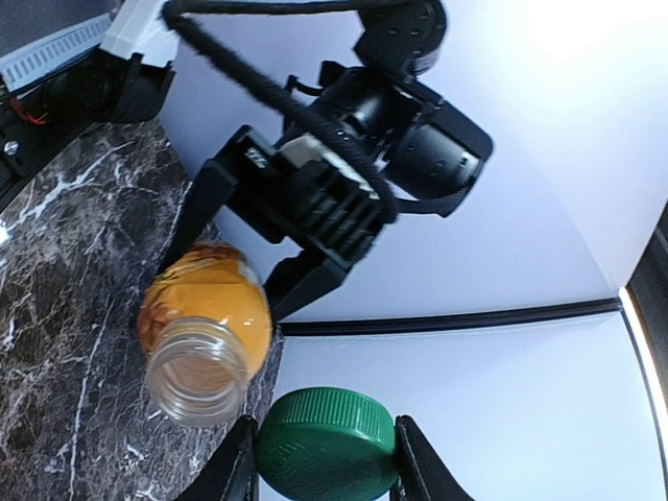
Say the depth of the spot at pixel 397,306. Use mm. 856 mm.
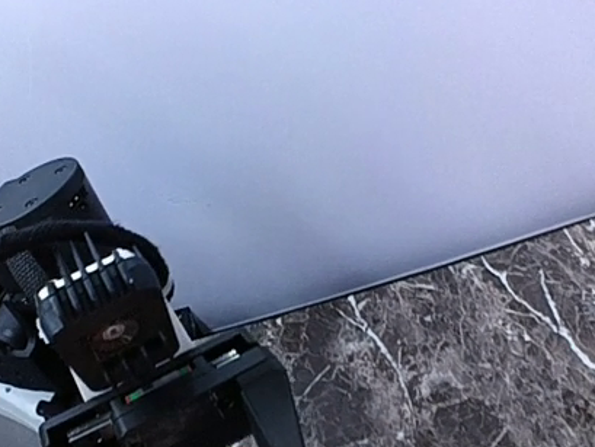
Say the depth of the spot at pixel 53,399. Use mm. 312 mm.
